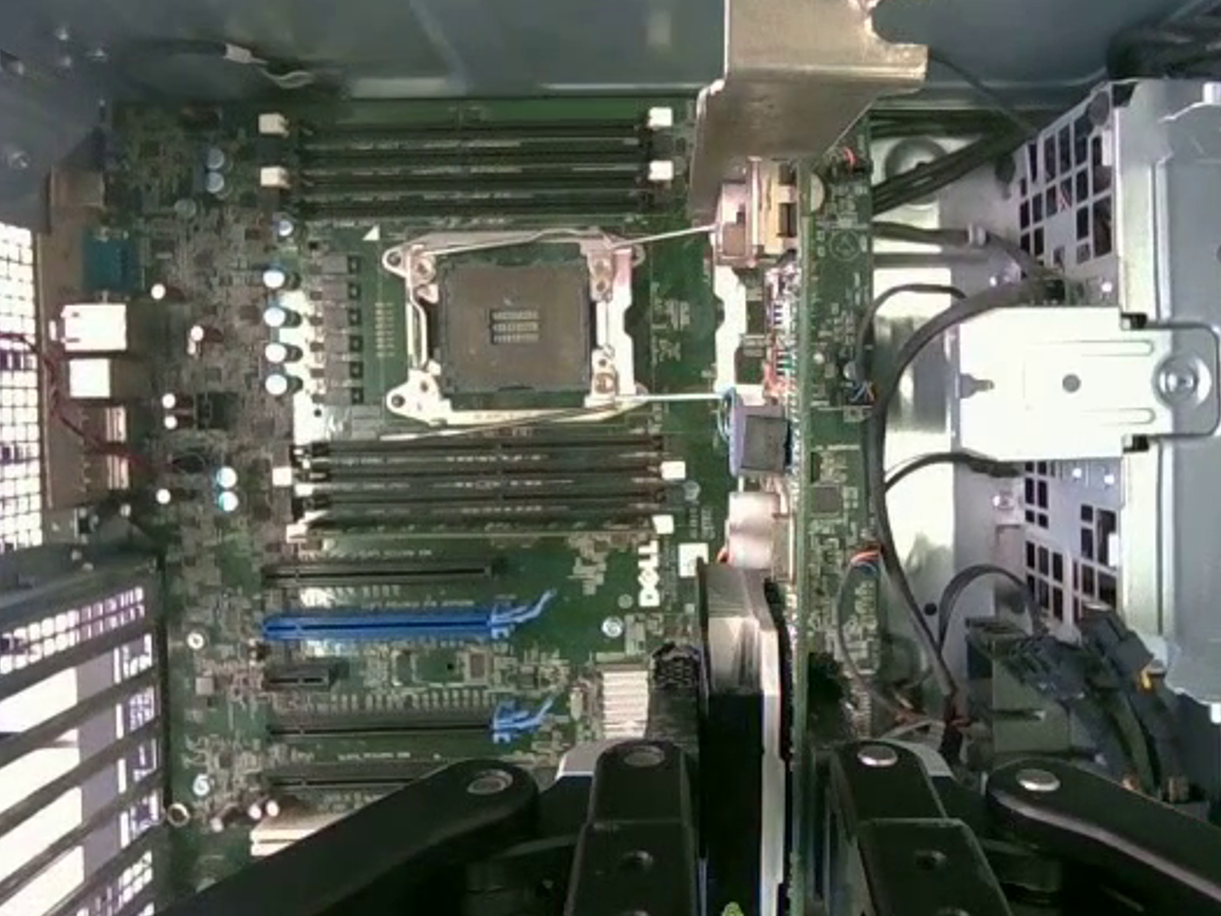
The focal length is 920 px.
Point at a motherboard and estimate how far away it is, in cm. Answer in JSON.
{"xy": [457, 397], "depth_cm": 36.1}
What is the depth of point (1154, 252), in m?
0.293
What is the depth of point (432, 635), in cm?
35.9
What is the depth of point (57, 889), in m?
0.297
